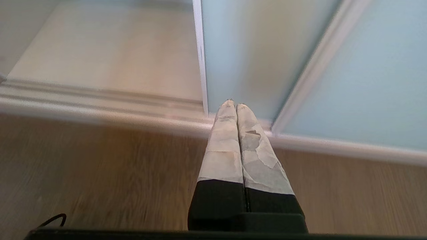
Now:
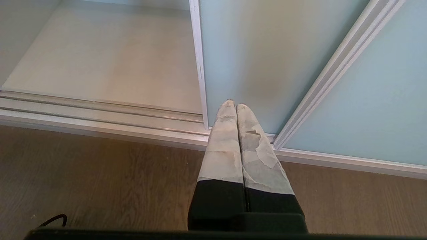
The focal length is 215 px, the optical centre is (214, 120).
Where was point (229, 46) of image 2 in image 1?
[228, 26]
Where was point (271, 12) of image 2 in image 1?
out of view
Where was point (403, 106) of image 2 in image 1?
[392, 84]
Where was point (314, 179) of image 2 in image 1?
[310, 165]
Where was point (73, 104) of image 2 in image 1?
[77, 92]
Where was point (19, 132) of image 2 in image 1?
[24, 120]
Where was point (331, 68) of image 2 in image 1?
[323, 45]
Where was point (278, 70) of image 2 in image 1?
[275, 51]
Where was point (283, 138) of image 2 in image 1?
[280, 125]
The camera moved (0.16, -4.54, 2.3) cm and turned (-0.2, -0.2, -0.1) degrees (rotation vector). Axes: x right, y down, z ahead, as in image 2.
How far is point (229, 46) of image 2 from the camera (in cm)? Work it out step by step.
Match in image 1: (228, 26)
Lens distortion: small
Corrected for the turn = (228, 26) rotated by (0.2, 0.2, 0.1) degrees = (229, 25)
Shift in y = 25 − 46 = -21 px
Pixels from centre = 25 − 120 = -95 px
Depth = (focal length × move down − pixels from centre × move ahead) / shift = (215 × (-4.54) − (-95) × 2.3) / (-21) = (-976.1 − (-218.5)) / (-21) = -757.6 / (-21) = 36.1 cm
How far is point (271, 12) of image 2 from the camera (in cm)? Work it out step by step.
Match in image 1: out of view, so can't triangulate
Depth by eye ≈ 29.6 cm
